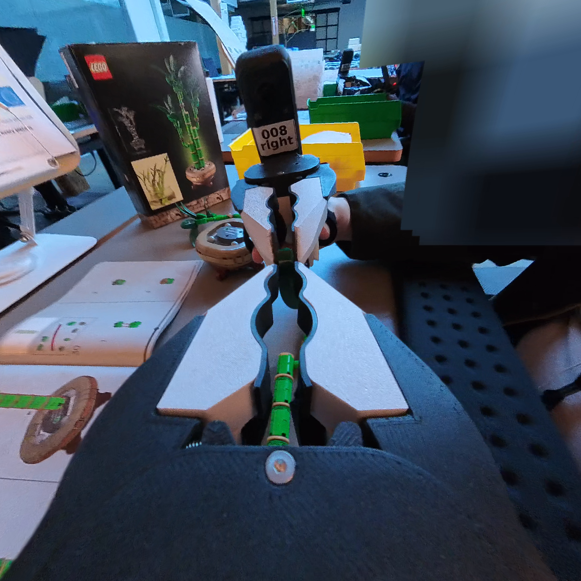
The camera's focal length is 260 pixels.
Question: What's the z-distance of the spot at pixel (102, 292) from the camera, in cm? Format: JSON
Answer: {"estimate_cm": 35.9}

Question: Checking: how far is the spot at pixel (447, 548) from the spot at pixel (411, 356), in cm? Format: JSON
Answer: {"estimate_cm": 4.5}

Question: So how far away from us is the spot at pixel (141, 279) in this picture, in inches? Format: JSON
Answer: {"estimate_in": 15.0}

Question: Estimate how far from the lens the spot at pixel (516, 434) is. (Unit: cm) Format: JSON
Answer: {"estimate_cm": 18.6}

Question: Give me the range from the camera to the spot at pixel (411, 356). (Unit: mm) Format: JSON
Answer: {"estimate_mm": 79}

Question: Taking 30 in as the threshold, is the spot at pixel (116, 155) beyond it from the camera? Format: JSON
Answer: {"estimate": false}

